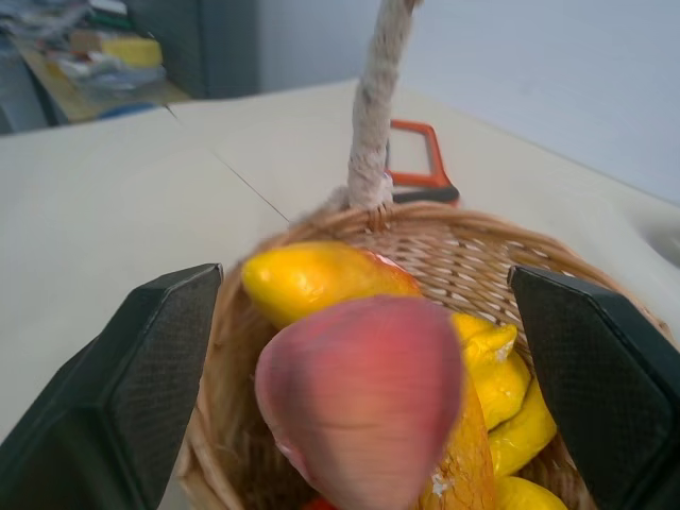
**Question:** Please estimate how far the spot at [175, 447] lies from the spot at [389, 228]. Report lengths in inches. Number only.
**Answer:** 6.9

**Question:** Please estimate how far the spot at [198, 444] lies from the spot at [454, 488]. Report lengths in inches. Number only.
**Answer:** 3.3

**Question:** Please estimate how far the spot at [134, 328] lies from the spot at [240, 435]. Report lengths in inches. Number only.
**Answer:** 4.5

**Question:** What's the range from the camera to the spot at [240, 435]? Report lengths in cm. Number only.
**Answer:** 16.1

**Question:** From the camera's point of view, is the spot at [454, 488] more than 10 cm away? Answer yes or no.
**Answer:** yes

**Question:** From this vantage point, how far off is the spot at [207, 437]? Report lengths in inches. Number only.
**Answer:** 5.2

